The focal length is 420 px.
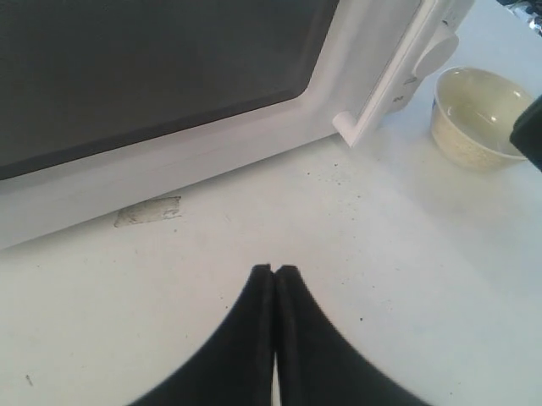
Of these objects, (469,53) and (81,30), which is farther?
(469,53)

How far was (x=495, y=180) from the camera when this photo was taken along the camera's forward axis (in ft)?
1.50

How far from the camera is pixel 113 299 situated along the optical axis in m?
0.30

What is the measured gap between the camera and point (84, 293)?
29.5cm

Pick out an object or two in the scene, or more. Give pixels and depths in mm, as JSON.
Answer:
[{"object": "bowl", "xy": [478, 114], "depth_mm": 492}]

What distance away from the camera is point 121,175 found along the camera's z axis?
28.5cm

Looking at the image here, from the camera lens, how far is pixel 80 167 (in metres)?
0.27

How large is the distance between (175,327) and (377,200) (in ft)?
0.72

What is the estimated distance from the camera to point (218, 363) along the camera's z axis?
7.0 centimetres

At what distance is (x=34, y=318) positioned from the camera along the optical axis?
27.8 centimetres

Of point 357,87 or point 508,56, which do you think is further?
point 508,56

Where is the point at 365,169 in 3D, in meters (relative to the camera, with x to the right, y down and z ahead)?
(0.098, -0.015, 0.428)

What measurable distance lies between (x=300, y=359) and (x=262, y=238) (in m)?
0.28

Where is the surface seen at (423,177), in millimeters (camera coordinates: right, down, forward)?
(161, -7, 438)

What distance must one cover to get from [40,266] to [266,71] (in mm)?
214

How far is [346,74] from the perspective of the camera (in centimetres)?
34.4

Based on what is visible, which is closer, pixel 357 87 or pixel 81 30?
pixel 81 30

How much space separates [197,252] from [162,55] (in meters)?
0.16
